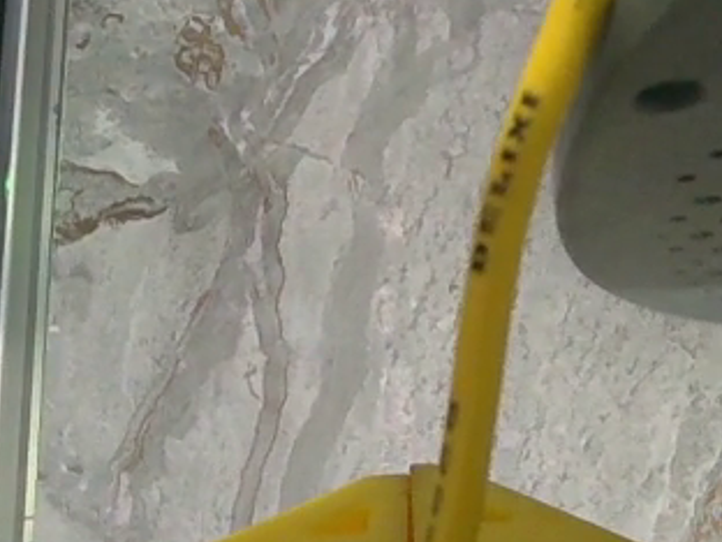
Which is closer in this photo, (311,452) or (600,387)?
(600,387)

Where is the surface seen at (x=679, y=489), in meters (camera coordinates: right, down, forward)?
(0.067, 0.046, 0.192)

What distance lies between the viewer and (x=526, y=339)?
211 mm

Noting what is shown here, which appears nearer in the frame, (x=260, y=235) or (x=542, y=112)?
(x=542, y=112)

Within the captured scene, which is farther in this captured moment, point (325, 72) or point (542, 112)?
point (325, 72)

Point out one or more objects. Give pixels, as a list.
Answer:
- yellow cable (519,198)

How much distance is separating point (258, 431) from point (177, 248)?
2.27 inches

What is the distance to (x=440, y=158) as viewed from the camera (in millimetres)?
226

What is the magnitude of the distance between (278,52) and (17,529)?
0.513 ft

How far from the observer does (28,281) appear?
28.3 cm

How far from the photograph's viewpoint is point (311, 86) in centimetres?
24.6

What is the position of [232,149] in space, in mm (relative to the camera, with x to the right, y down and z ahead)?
(-36, -35, 256)

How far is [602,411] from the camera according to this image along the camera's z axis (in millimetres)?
201

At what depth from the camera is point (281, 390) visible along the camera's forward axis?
0.238 m

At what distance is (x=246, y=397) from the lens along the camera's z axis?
24.3 cm

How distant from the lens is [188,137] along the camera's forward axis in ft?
0.865

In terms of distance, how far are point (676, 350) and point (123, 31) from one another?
19.1 cm

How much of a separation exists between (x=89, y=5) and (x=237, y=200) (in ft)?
0.305
